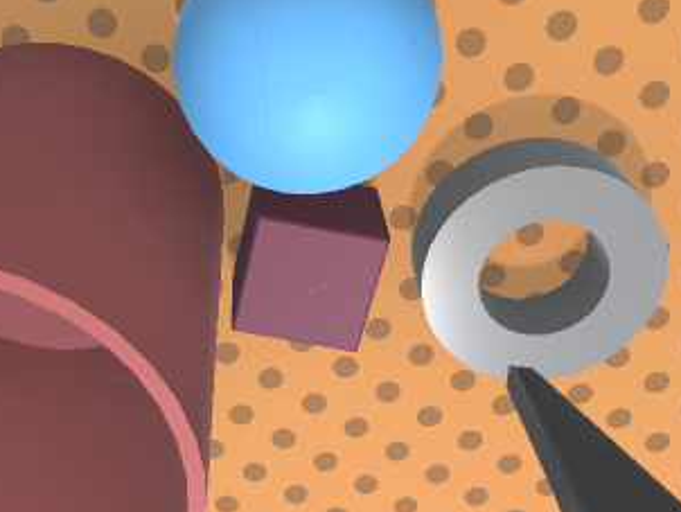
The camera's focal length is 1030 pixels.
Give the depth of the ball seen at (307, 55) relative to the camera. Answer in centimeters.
I'd say 19.1 centimeters.
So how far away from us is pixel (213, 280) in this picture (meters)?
It's about 0.212 meters away.
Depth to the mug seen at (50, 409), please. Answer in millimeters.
I'd say 250 millimeters.
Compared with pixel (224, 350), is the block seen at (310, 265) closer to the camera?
Yes
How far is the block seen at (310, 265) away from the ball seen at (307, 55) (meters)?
My estimate is 0.061 meters.
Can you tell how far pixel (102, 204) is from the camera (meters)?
That's 0.177 meters.
